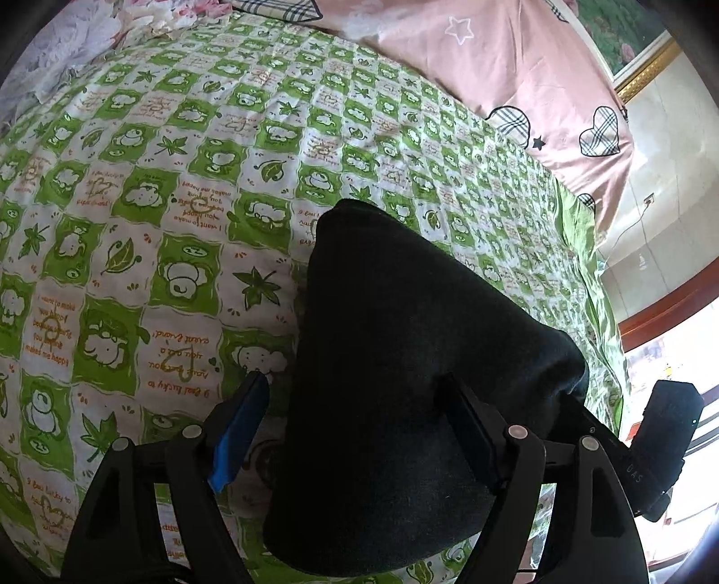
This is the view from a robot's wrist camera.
Question: Do you have the black pants in sight? True or false?
Answer: true

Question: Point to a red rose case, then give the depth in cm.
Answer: not found

Question: Locate a green checked bedsheet with one point.
Answer: [180, 180]

Question: What depth would a depth sensor at the camera report for point [168, 387]?
Answer: roughly 10.2 centimeters

